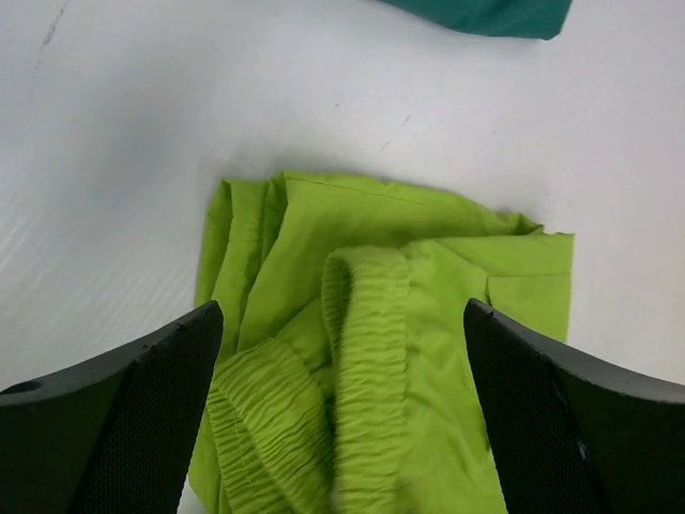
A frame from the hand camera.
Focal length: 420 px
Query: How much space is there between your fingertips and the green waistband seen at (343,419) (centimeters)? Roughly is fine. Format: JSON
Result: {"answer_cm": 8}
